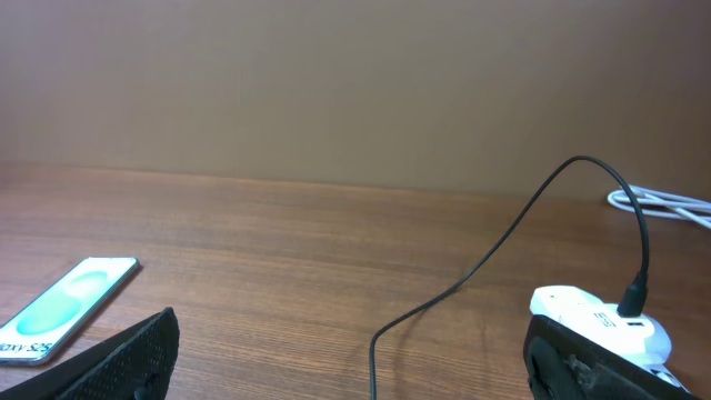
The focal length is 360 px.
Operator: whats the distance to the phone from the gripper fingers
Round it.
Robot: 15 inches.
